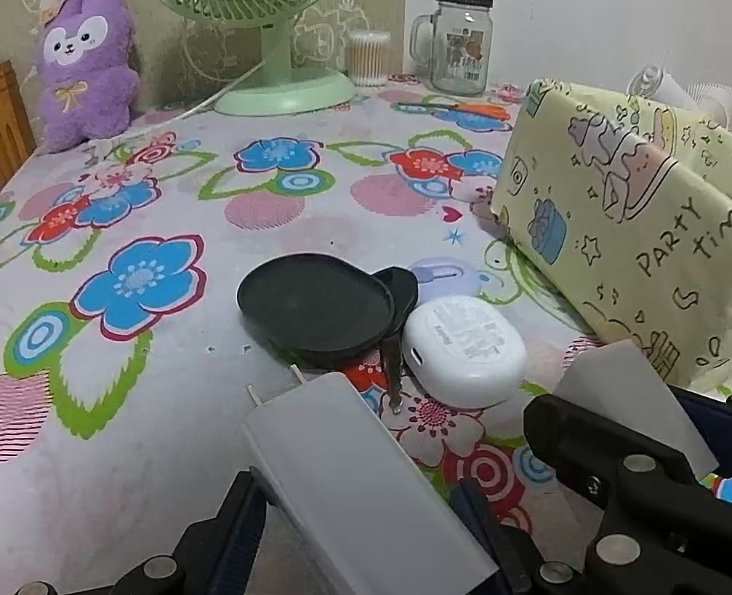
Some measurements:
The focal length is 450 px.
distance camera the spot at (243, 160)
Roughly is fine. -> around 14 in
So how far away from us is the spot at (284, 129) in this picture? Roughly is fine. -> around 16 in
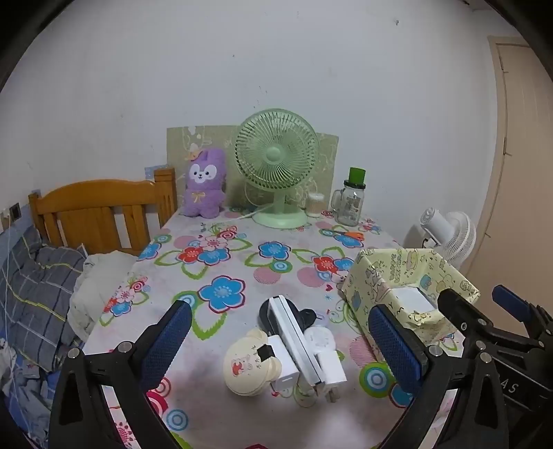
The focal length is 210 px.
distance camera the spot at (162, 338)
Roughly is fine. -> around 3 in
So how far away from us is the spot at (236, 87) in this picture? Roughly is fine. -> around 21 in
